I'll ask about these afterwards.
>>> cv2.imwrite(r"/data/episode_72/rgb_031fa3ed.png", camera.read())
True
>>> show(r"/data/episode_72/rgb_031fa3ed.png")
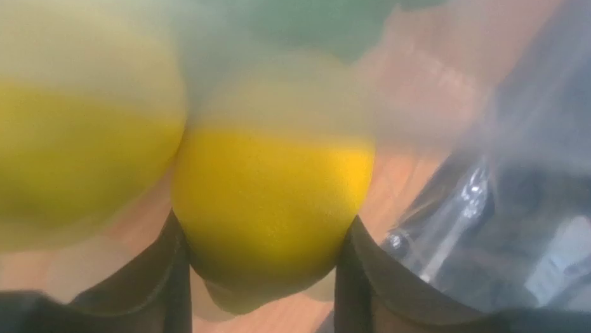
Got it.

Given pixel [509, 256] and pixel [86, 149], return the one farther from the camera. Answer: Pixel [509, 256].
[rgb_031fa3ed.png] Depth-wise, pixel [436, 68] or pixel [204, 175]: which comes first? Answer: Pixel [204, 175].
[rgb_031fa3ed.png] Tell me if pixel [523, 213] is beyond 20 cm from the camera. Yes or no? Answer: Yes.
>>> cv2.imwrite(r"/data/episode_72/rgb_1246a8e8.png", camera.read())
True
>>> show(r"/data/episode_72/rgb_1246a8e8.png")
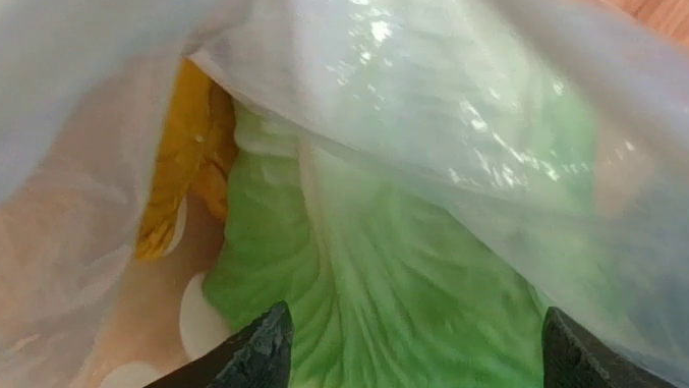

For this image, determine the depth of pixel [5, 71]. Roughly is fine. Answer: 19 cm.
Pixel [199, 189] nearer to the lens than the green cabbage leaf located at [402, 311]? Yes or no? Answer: No.
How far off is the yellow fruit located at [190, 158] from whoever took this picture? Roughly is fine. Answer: 20 cm.
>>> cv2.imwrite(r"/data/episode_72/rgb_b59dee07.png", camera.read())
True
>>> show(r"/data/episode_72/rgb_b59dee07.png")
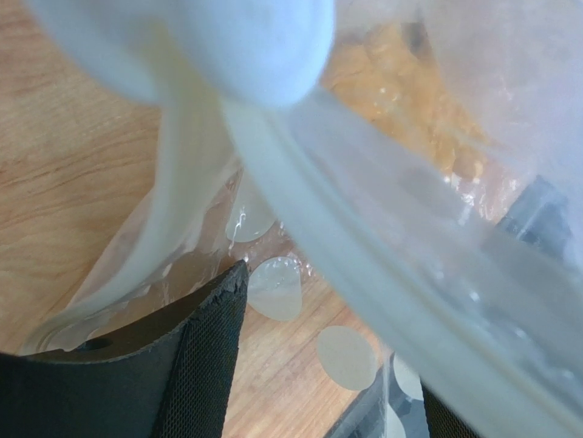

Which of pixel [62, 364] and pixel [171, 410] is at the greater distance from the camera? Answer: Pixel [171, 410].
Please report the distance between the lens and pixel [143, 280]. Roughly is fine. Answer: 13 cm.
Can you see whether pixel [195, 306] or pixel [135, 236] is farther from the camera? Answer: Pixel [135, 236].
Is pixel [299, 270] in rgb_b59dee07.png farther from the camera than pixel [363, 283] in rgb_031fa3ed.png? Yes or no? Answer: Yes.
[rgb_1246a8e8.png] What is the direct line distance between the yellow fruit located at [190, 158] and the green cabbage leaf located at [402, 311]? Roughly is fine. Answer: 8 cm.
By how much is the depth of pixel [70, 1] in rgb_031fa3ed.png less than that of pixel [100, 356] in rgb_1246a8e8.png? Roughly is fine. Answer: 4 cm.
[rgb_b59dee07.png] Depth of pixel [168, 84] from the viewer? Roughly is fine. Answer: 12 cm.
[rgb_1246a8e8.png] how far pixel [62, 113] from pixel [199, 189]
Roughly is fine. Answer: 4 cm.
